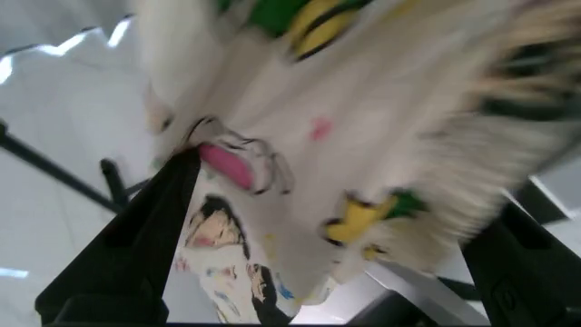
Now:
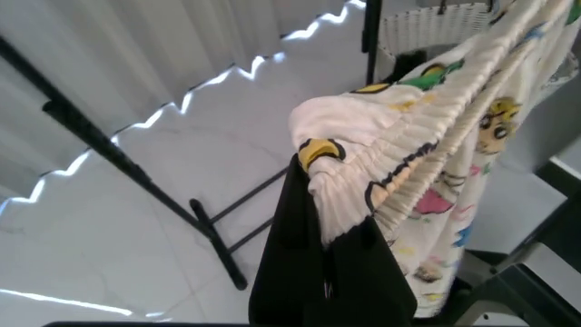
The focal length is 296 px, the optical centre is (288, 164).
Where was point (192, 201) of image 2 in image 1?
[103, 161]
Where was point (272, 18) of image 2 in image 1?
out of view
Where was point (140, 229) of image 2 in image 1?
[24, 189]
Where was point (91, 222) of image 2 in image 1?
out of view
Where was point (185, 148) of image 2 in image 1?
[108, 92]
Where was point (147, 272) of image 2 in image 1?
[24, 248]
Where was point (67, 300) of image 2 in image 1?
out of view
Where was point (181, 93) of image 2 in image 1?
[113, 18]
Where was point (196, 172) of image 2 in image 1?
[118, 125]
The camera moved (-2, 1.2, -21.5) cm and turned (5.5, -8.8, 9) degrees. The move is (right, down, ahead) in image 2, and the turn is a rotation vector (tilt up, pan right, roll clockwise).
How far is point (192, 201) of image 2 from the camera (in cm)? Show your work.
In image 1: (103, 161)
Lens distortion: small
Corrected for the turn = (103, 161) rotated by (-5.5, 8.8, -9) degrees = (164, 212)
Disparity in x = 164 − 192 = -28 px
Pixels from centre = 164 − 288 = -124 px
Depth = (focal length × move right − pixels from centre × move ahead) / disparity = (296 × (-2) − (-124) × (-21.5)) / (-28) = (-592 − 2666) / (-28) = -3258 / (-28) = 116.4 cm
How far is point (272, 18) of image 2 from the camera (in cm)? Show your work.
In image 1: out of view, so can't triangulate
Depth ≈ 141.2 cm
